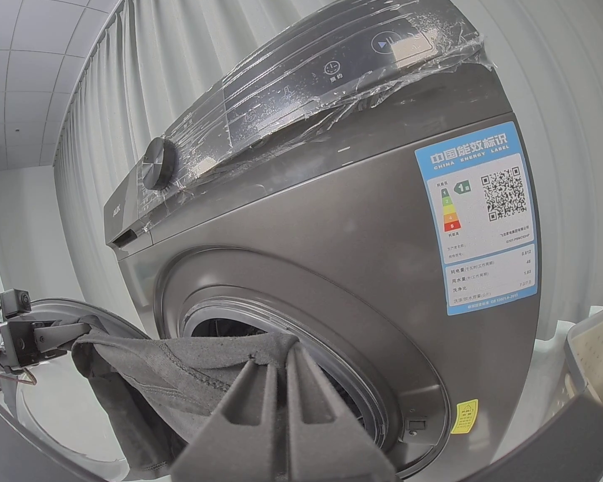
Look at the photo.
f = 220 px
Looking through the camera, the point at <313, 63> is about 11.9 cm away.
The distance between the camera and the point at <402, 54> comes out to 9.3 cm.
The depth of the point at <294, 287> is 18.6 cm.
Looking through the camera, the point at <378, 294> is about 15.1 cm away.
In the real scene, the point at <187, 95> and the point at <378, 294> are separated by 113.0 cm, point to point.
